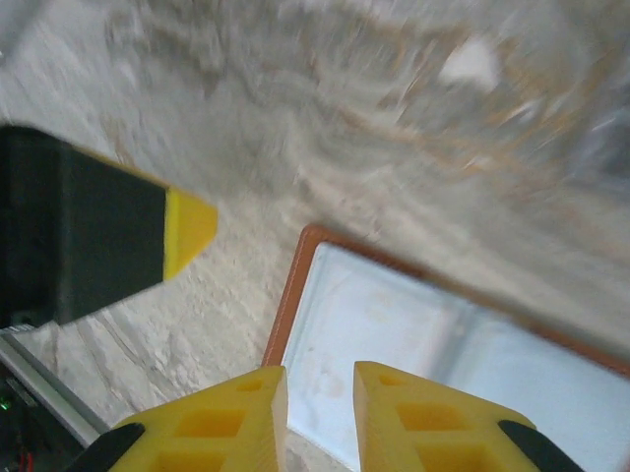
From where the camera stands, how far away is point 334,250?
0.593 feet

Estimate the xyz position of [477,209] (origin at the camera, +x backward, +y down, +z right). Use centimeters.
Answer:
(-14.9, -1.0, 6.3)

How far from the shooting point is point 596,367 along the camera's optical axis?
136 mm

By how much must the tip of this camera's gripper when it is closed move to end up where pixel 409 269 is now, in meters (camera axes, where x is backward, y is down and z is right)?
(-0.072, -0.021, 0.039)

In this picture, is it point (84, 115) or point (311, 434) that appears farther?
point (84, 115)

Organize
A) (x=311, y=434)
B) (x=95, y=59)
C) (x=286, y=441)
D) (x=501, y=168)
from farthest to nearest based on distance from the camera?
1. (x=95, y=59)
2. (x=286, y=441)
3. (x=311, y=434)
4. (x=501, y=168)

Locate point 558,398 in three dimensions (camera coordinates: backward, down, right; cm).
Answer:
(-14.2, 6.1, 9.1)

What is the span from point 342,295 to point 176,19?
17.8cm

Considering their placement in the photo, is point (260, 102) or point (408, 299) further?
point (260, 102)

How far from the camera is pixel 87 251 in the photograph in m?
0.126

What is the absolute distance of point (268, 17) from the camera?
18.5 cm

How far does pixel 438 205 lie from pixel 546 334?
6.3 cm

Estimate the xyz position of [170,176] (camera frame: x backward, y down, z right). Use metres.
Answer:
(-0.228, -0.036, -0.087)

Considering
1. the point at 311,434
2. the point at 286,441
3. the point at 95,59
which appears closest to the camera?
the point at 311,434

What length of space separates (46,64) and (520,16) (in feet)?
1.012

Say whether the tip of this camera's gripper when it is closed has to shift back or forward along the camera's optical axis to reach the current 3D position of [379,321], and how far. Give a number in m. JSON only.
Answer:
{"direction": "forward", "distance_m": 0.070}

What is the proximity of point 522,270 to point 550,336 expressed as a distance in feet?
0.086

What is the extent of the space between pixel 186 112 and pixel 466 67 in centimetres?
14.9

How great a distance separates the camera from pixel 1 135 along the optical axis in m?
0.115

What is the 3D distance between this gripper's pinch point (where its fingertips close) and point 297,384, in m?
0.101

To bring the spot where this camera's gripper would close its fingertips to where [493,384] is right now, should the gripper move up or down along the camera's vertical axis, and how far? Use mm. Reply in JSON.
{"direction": "down", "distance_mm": 23}

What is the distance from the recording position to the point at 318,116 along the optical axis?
17.8 centimetres

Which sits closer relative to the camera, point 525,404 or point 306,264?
point 525,404

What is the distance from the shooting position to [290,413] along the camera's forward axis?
19.1 centimetres

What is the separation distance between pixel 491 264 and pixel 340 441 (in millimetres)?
106

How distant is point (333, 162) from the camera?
17.7 centimetres

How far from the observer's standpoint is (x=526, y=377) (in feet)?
0.478
